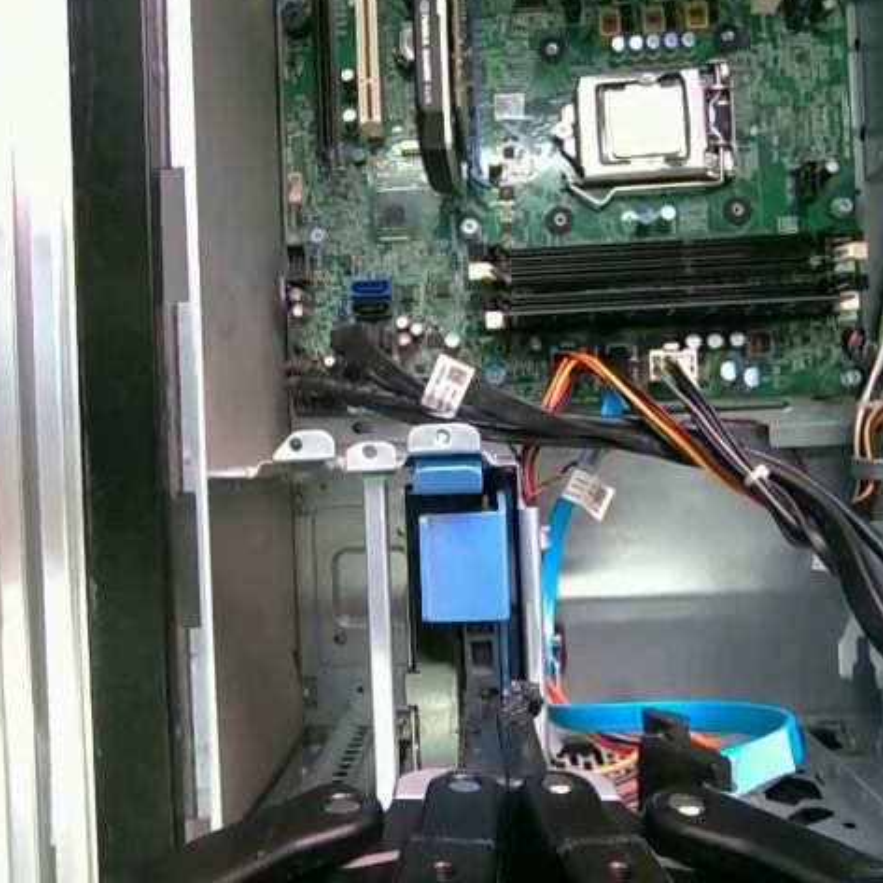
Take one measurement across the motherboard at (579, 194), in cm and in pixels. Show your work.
Actual span ≈ 24.2 cm
Endpoints: (286, 194), (855, 194)
Apparent span = 855 - 286 = 569 px
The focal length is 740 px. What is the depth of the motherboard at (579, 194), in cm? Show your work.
Depth = focal length · actual span / apparent span = 740 · 24.2 / 569 = 31.5 cm
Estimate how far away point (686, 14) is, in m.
0.310
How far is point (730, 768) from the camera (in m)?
0.134
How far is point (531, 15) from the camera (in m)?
0.318
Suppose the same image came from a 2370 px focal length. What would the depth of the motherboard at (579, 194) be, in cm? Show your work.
Depth = focal length · actual span / apparent span = 2370 · 24.2 / 569 = 100.8 cm
